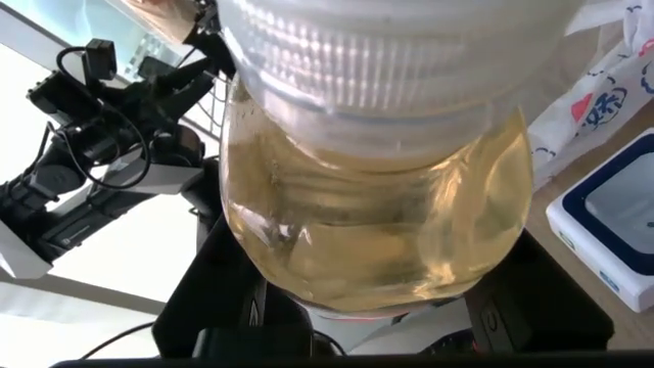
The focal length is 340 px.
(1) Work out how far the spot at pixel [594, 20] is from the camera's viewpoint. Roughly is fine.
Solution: 31 cm
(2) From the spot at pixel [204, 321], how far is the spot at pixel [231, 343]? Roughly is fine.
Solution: 1 cm
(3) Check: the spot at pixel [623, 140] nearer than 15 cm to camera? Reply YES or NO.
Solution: NO
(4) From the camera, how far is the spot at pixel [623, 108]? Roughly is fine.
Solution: 28 cm
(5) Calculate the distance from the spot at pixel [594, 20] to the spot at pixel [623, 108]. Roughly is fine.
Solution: 10 cm
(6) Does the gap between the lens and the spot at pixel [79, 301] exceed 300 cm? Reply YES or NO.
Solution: NO
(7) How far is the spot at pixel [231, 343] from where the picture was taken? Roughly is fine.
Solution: 6 cm
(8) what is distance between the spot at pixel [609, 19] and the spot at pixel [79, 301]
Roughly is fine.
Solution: 177 cm
